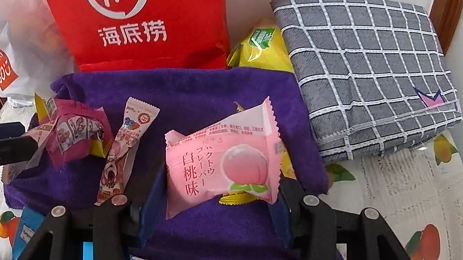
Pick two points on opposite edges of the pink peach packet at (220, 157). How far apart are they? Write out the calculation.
True span ≈ 5.7 cm
Endpoints: (166, 165), (283, 148)
Span in pixels = √((283 - 166)² + (165 - 148)²) = 118 px
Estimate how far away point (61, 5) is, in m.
0.196
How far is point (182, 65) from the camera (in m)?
0.261
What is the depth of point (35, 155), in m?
0.119
